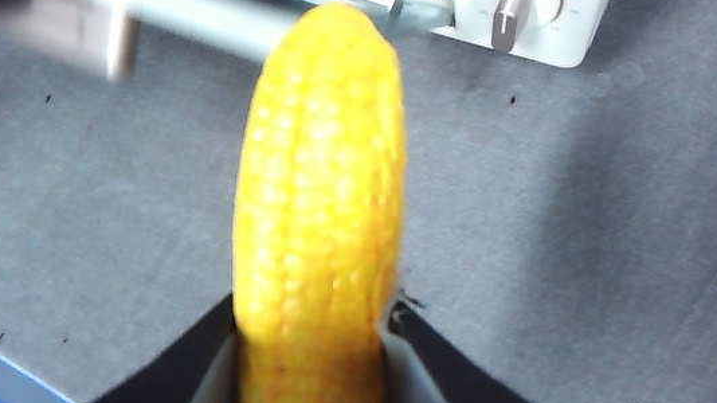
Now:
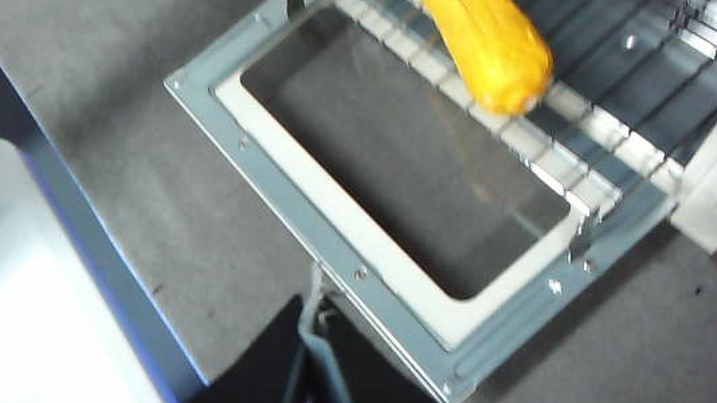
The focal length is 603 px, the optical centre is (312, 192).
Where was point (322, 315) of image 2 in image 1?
on the gripper
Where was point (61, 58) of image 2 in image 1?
out of view
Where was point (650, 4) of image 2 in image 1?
out of view
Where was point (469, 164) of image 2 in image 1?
hidden
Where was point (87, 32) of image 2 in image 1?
out of view
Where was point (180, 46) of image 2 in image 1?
out of view
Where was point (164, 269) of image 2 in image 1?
out of view
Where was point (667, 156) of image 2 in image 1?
out of view
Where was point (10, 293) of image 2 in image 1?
out of view
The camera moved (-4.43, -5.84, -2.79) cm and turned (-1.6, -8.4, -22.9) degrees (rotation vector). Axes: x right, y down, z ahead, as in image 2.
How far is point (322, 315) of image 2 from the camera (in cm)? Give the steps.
Match in image 1: it moves with the camera, so can't triangulate
Depth ≈ 11.6 cm
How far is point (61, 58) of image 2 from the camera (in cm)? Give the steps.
Match in image 1: out of view, so can't triangulate
Depth ≈ 52.7 cm
